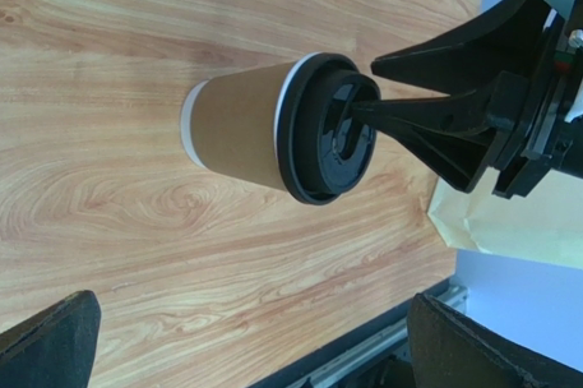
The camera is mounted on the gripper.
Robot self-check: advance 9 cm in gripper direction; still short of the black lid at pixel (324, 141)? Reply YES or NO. YES
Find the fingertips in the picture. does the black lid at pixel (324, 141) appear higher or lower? higher
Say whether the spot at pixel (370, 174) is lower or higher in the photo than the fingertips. higher
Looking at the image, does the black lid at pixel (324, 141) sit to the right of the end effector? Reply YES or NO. YES
